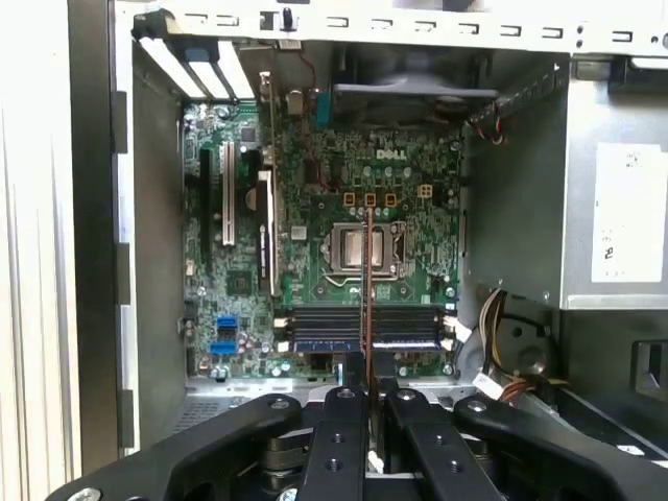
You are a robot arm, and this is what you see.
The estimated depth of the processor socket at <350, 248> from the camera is 36.6 centimetres.
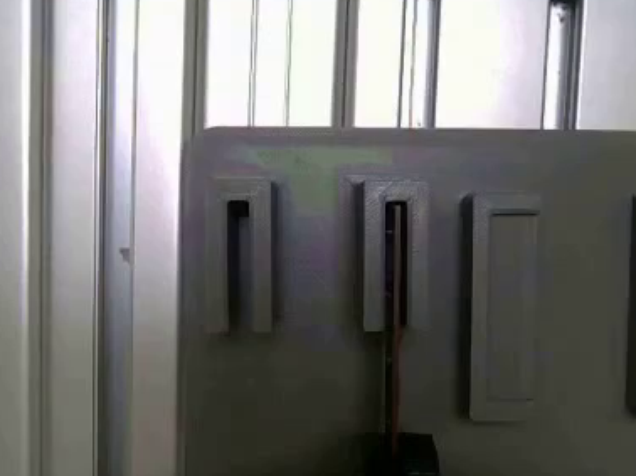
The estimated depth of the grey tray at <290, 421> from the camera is 17.3 centimetres.
